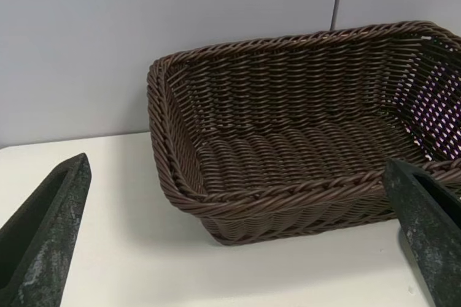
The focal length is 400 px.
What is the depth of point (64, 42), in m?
0.384
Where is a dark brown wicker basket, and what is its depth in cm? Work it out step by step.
Position in the image: (352, 130)
Endpoints: (342, 30), (370, 223)
Span in the image = √((370 − 342)² + (223 − 30)²) = 195 px
Physical span ≈ 19.0 cm
Depth = focal length × physical span ÷ span in the image = 400 × 19.0 ÷ 195 = 39.0 cm
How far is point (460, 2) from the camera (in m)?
0.383
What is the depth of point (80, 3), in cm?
35.8
